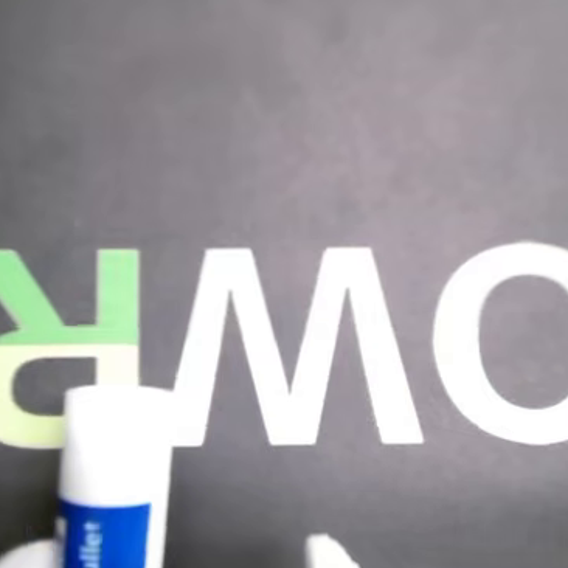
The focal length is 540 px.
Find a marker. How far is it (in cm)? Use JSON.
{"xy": [118, 435], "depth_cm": 8.7}
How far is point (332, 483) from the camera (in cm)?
10.5
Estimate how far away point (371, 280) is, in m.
0.109
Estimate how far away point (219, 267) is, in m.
0.109
